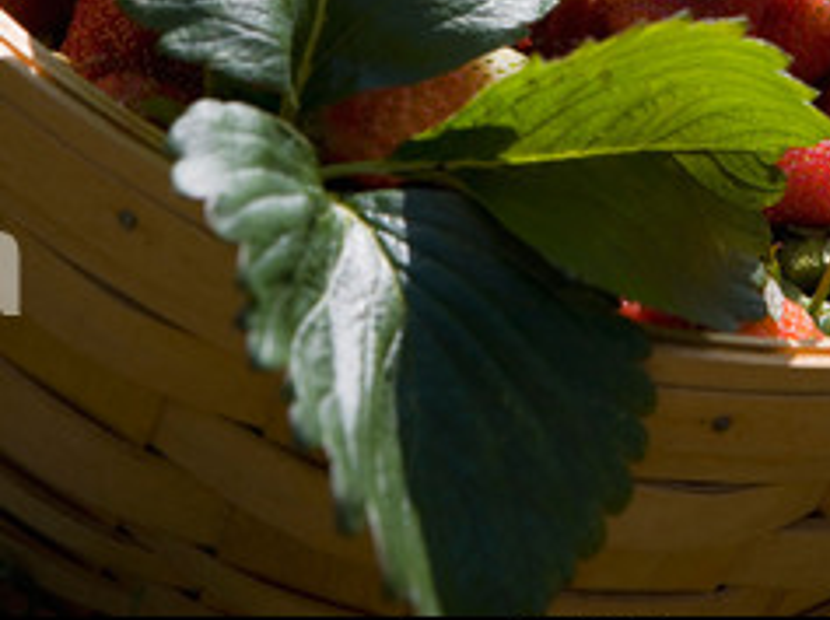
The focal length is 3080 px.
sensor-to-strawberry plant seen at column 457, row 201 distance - 48.0 centimeters.
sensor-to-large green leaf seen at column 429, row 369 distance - 45.6 centimeters.
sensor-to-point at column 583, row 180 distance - 48.2 centimeters.
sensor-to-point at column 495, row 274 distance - 47.1 centimeters.
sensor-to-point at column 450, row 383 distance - 45.5 centimeters.
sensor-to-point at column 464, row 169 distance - 48.5 centimeters.
